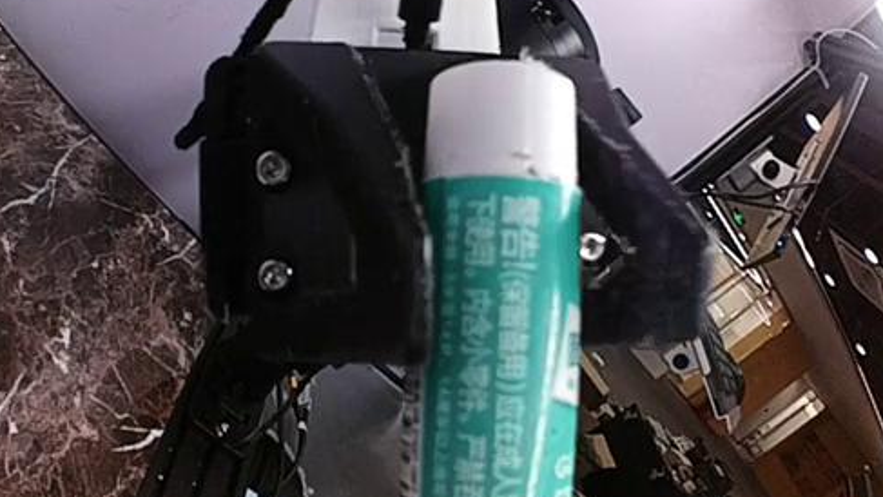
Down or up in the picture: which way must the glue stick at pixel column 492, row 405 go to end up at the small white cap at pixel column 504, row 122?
up
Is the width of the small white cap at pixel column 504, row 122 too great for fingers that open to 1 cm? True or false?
true
